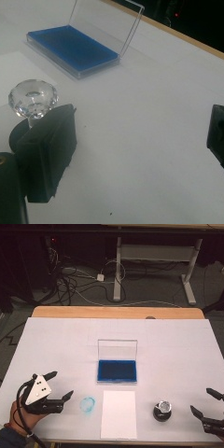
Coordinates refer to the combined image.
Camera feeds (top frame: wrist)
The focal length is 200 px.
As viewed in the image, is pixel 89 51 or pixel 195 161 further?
pixel 89 51

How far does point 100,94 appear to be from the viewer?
277 millimetres

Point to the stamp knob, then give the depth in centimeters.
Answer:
(33, 98), 15.4 centimeters

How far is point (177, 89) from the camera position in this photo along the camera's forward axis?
318mm

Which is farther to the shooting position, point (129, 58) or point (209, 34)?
point (209, 34)

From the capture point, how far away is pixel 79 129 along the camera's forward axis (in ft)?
0.745

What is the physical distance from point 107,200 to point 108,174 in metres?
0.024

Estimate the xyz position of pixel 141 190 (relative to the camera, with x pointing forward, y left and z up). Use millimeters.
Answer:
(183, -27, -72)

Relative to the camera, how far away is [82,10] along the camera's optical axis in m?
0.401

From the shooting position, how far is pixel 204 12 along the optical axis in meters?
1.656

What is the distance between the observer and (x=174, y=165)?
0.686 ft

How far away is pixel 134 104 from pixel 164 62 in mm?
151

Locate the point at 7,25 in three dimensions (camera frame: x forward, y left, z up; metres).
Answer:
(0.385, 0.193, 0.159)

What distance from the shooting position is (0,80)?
0.269 meters

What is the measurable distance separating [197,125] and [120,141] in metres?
0.112

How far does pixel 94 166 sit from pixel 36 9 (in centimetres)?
41.9

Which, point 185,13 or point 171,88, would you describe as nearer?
point 171,88

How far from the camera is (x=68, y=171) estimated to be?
0.618 feet
